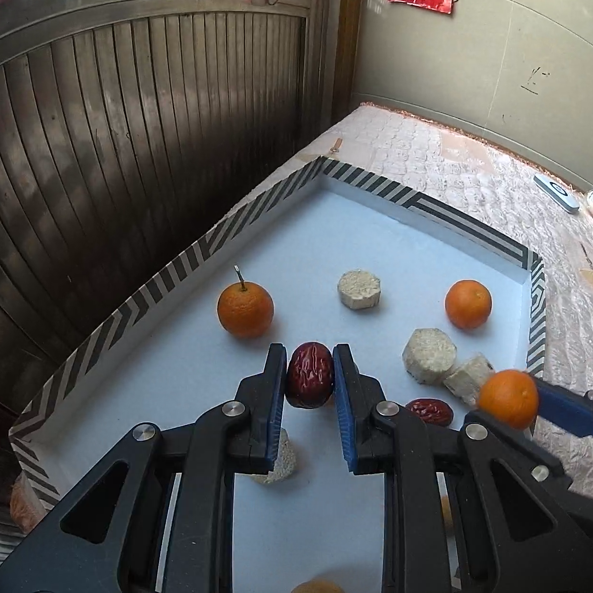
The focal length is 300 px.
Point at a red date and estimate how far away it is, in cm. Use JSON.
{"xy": [310, 374], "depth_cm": 10.7}
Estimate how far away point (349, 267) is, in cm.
21.5
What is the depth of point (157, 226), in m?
0.318
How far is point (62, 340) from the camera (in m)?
0.213
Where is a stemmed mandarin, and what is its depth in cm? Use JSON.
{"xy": [245, 309], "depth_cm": 15.4}
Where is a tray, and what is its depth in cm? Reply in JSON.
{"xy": [426, 211], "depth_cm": 23.5}
